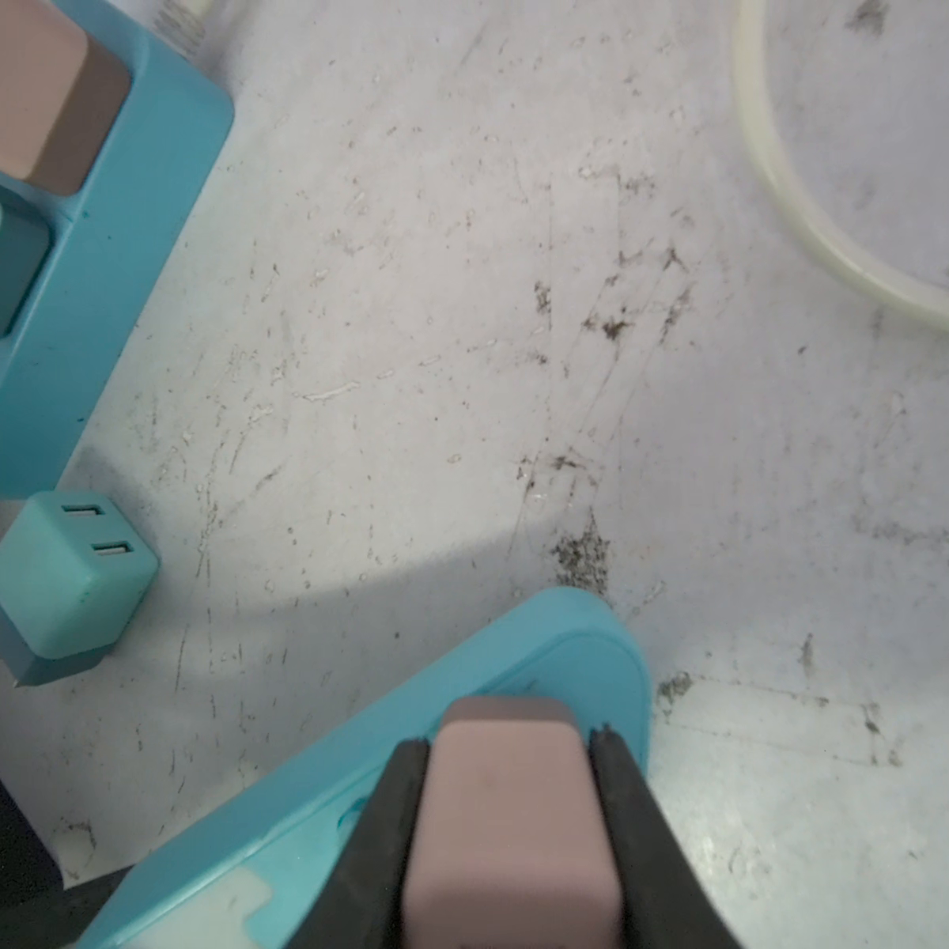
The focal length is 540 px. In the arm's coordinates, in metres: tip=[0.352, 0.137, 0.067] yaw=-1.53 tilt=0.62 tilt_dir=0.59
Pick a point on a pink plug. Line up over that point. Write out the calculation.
Pink plug: pixel (513, 821)
Going straight down, the gripper lands at: (496, 764)
Offset right in the picture ≈ 0.010 m
Offset up in the picture ≈ 0.005 m (measured parallel to the ground, though from here the point appears below the landing spot)
Picture right, in the arm's axes = (cos(yaw), sin(yaw)) = (cos(-1.53), sin(-1.53)) = (0.041, -0.999)
Picture up, in the arm's axes = (-sin(yaw), cos(yaw)) = (0.999, 0.041)
Move = offset right × picture right + offset up × picture up = 0.010 × (0.041, -0.999) + 0.005 × (0.999, 0.041) = (0.005, -0.010) m
Goal = tip + move = (0.352, 0.137) + (0.005, -0.010) = (0.357, 0.127) m
Length of the move = √(0.005² + (-0.010)²) = 0.011 m
Lined up before moving (within 0.02 m)? 0.011 < 0.02, so yes
